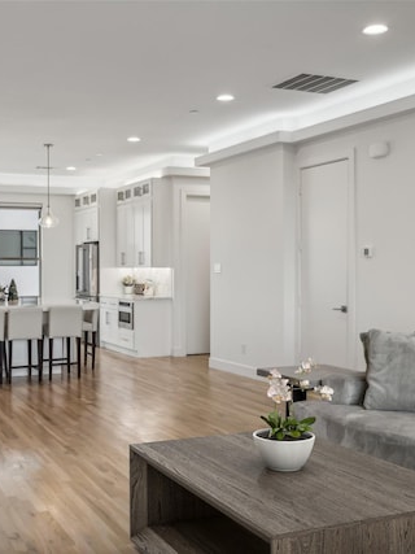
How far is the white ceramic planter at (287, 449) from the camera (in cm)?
260.4
